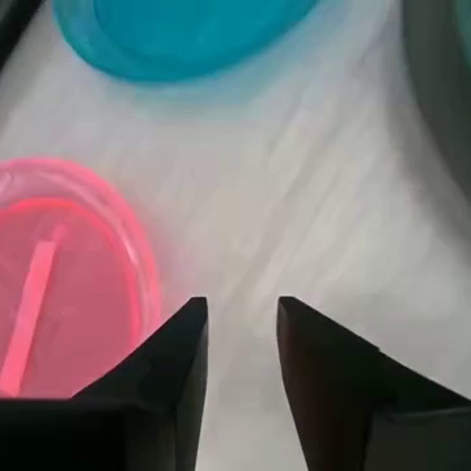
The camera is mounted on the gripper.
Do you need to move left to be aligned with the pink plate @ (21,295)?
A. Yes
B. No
A.
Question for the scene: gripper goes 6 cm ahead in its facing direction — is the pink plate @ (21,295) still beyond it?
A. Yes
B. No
A.
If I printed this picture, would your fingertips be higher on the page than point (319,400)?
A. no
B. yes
B.
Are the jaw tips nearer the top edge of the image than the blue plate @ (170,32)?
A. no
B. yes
A.
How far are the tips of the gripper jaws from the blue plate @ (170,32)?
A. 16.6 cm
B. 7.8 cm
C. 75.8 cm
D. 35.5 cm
A.
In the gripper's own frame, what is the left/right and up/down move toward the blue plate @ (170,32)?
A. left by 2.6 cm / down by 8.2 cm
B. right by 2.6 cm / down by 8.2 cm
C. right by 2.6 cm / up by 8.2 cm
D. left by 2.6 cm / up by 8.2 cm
D.
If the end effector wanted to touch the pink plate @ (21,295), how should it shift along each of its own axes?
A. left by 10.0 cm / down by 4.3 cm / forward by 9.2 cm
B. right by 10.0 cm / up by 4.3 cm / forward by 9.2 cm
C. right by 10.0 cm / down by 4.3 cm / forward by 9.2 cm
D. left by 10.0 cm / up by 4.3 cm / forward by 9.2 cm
A.
